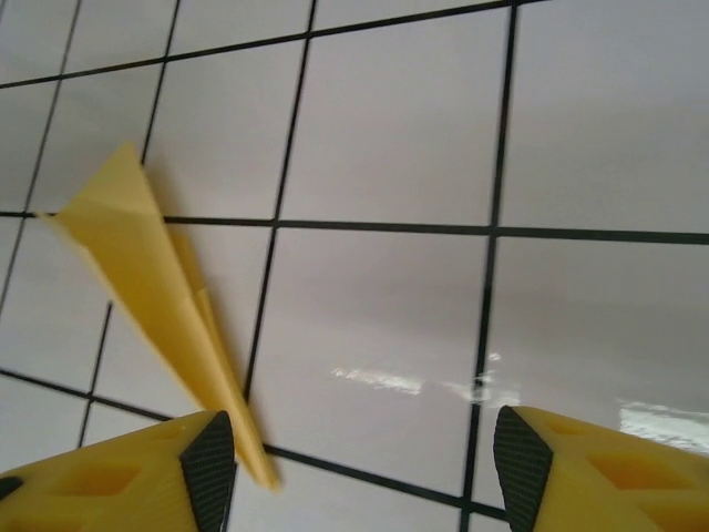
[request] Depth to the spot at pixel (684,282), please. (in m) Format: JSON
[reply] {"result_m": 0.142}
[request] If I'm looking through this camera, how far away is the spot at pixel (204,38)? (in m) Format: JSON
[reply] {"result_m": 0.253}
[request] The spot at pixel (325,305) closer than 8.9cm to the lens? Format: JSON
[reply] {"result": false}
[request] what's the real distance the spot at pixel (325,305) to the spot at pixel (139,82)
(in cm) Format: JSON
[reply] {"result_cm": 19.4}
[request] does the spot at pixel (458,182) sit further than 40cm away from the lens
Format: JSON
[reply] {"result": false}
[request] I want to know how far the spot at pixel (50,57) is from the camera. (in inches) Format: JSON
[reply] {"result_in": 12.3}
